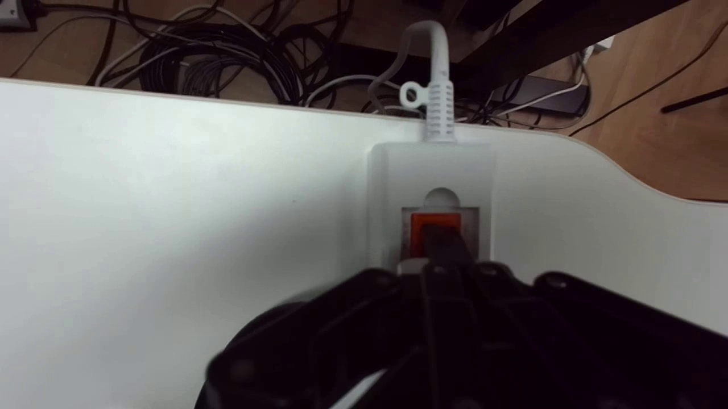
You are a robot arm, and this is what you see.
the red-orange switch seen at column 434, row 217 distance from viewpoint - 18cm
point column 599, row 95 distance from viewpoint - 99cm
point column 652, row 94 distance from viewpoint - 100cm
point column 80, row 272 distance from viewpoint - 19cm
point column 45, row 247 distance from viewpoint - 18cm
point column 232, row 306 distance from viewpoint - 20cm
